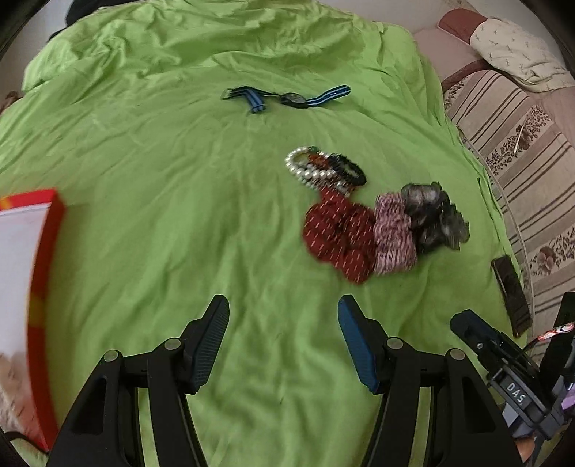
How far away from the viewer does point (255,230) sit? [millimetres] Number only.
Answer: 204
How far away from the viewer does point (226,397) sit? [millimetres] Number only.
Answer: 128
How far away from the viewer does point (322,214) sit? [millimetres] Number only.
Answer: 213
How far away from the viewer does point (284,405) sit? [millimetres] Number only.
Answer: 134
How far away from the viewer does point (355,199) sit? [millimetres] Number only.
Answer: 258
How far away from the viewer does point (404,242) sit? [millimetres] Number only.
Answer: 191
